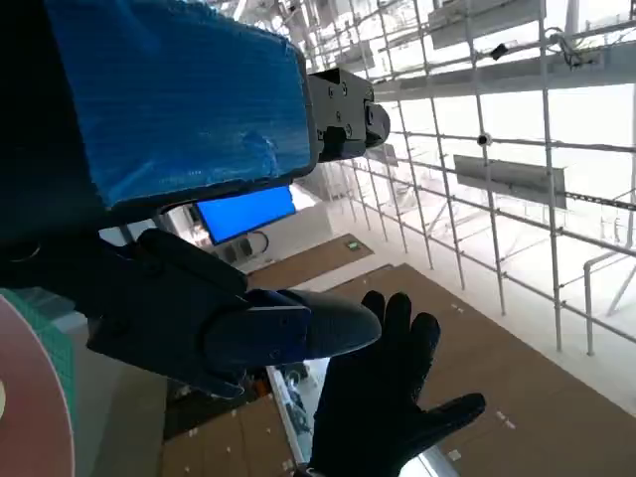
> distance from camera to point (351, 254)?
~4.19 meters
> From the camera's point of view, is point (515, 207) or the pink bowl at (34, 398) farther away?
Point (515, 207)
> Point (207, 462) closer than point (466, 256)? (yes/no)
Yes
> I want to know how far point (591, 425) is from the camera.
~1.98 meters
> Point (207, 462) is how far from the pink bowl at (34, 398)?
~2.27 meters
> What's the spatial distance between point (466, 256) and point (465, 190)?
~0.62 meters
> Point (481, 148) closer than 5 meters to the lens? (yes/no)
Yes
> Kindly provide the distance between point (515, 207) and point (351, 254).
~1.68 meters
